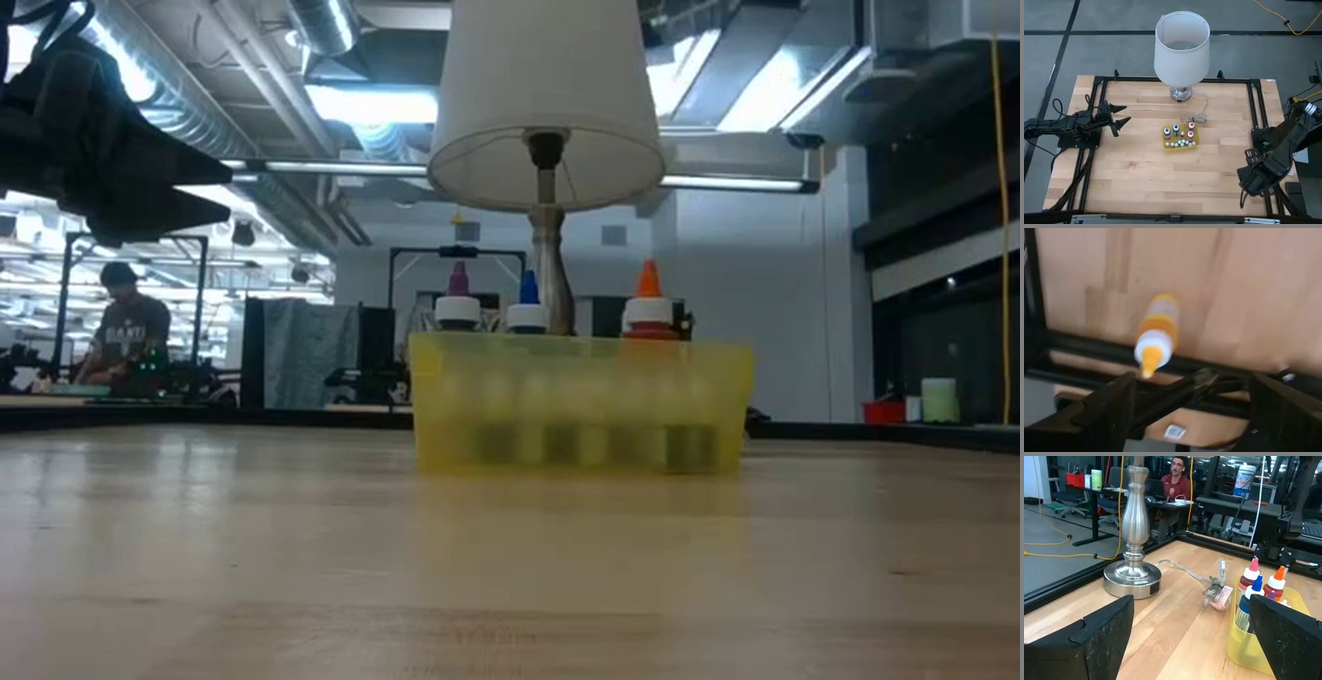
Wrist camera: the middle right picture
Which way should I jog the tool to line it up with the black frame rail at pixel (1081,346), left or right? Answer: Left for the black frame rail at pixel (1081,346).
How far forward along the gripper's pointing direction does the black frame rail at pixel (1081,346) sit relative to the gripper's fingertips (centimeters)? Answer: Something like 15.7 centimeters.
